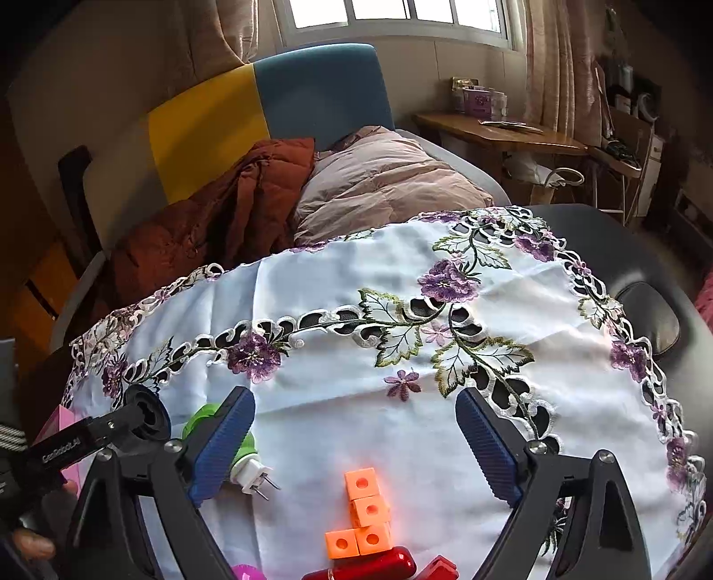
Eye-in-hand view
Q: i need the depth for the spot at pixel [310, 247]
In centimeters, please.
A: 36.0
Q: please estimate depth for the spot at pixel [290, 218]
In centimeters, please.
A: 51.5
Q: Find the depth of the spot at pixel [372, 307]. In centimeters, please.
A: 27.1
